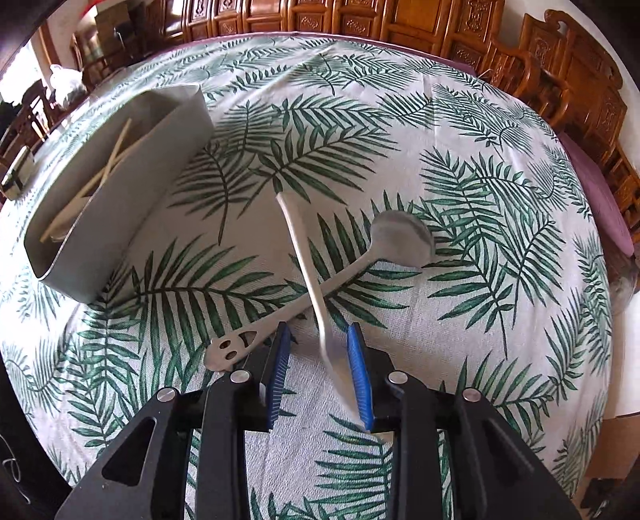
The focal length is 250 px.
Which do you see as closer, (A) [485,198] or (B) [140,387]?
(B) [140,387]

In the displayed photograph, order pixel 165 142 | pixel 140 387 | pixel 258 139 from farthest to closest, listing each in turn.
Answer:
pixel 258 139 > pixel 165 142 > pixel 140 387

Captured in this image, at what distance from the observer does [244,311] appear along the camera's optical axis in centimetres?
13.2

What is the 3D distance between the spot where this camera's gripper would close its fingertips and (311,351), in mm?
9

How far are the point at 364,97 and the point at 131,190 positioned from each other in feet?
0.82

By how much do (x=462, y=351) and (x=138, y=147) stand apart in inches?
9.83

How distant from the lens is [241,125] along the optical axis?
20.0cm

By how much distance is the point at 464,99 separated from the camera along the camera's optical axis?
250 millimetres

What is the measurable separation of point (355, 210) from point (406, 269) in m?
0.05

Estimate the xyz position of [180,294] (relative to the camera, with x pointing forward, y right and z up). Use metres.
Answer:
(0.135, -0.086, -0.015)

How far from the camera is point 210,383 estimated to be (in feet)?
0.38

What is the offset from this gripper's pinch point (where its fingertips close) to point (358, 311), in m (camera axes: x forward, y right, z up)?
(0.004, 0.021, 0.014)

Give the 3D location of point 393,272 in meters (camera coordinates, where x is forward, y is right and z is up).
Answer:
(0.142, 0.045, -0.001)

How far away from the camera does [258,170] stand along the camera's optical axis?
0.573 ft

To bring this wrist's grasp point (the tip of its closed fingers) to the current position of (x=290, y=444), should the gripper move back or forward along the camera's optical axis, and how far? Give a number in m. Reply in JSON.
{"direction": "back", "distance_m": 0.025}

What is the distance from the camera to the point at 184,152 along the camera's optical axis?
170 millimetres

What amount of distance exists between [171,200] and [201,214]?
37 millimetres

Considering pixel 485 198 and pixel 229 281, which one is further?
pixel 485 198

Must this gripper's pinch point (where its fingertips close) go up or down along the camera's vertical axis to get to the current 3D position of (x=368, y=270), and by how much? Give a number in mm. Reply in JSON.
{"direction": "up", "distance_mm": 36}

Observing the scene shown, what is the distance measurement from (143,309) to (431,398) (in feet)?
0.54

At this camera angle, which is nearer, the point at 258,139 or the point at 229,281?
the point at 229,281

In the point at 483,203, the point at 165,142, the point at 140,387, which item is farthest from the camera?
the point at 483,203

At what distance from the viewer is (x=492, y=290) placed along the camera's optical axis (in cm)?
13.8

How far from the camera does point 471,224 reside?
0.16 meters

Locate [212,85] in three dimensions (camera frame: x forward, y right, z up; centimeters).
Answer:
(25.1, -14.9, 26.0)

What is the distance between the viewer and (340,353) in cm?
12.4

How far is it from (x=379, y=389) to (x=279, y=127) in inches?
8.56
